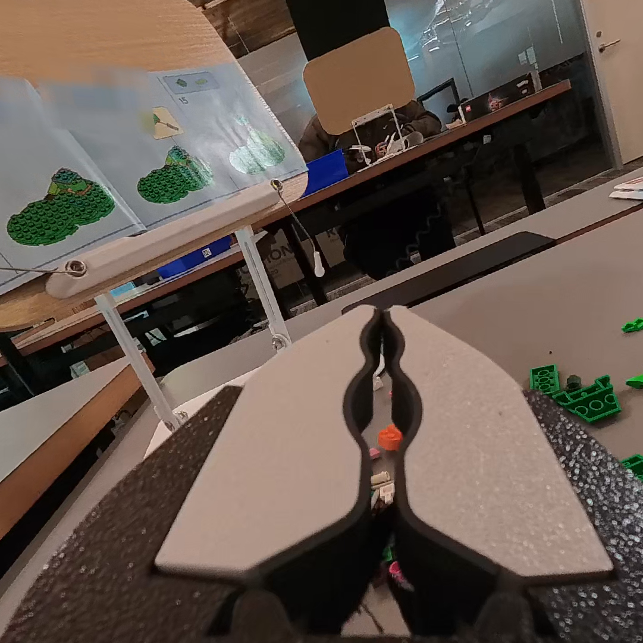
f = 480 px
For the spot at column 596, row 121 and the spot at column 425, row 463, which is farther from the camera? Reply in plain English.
Of the two, the spot at column 596, row 121 and the spot at column 425, row 463, the farther is the spot at column 596, row 121.
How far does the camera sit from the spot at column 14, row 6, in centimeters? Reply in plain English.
Seen from the camera, the spot at column 14, row 6 lies at a depth of 39.9 centimeters.
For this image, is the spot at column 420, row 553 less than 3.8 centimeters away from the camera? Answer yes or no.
No.
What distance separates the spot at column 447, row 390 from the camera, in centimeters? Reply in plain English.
From the viewpoint of this photo, the spot at column 447, row 390 is 9.2 centimeters away.
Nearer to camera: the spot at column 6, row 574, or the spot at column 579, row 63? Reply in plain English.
In the depth comparison of the spot at column 6, row 574 and the spot at column 579, row 63, the closer one is the spot at column 6, row 574.
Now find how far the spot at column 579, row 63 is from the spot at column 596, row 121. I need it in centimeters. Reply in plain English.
Taking depth into account, the spot at column 596, row 121 and the spot at column 579, row 63 are 45.5 centimeters apart.
